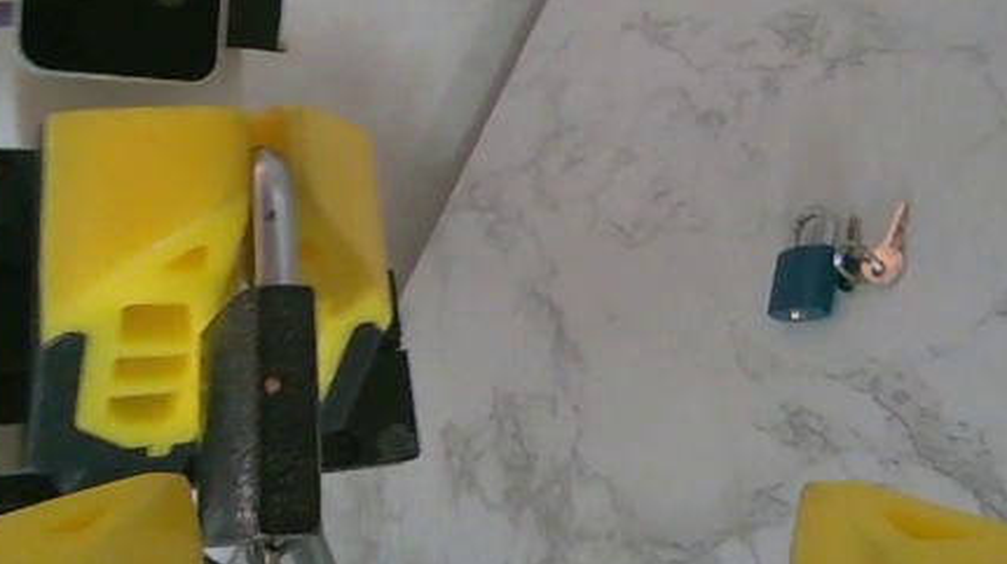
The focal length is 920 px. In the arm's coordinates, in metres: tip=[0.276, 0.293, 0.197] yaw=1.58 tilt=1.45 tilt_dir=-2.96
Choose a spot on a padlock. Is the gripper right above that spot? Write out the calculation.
Padlock: pixel (804, 284)
Where the gripper would land: below the picture
Gap right in the picture ~ -0.051 m
Gap up in the picture ~ 0.180 m
Picture right, in the arm's axes = (cos(yaw), sin(yaw)) = (cos(1.58), sin(1.58)) = (-0.009, 1.000)
Picture up, in the arm's axes = (-sin(yaw), cos(yaw)) = (-1.000, -0.009)
Move = gap right * picture right + gap up * picture up = -0.051 * (-0.009, 1.000) + 0.180 * (-1.000, -0.009) = (-0.180, -0.053) m
Target = tip + move = (0.276, 0.293) + (-0.180, -0.053) = (0.096, 0.240) m
Length of the move = sqrt((-0.180)**2 + (-0.053)**2) = 0.188 m
Lined up (within 0.02 m)? 0.188 >= 0.02, so no
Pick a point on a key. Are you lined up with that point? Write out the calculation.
Key: pixel (881, 267)
Where the gripper would land: below the picture
Gap right in the picture ~ -0.028 m
Gap up in the picture ~ 0.172 m
Picture right, in the arm's axes = (cos(yaw), sin(yaw)) = (cos(1.58), sin(1.58)) = (-0.009, 1.000)
Picture up, in the arm's axes = (-sin(yaw), cos(yaw)) = (-1.000, -0.009)
Move = gap right * picture right + gap up * picture up = -0.028 * (-0.009, 1.000) + 0.172 * (-1.000, -0.009) = (-0.172, -0.030) m
Target = tip + move = (0.276, 0.293) + (-0.172, -0.030) = (0.104, 0.263) m
Length of the move = sqrt((-0.172)**2 + (-0.030)**2) = 0.175 m
Lined up (within 0.02 m)? 0.175 >= 0.02, so no
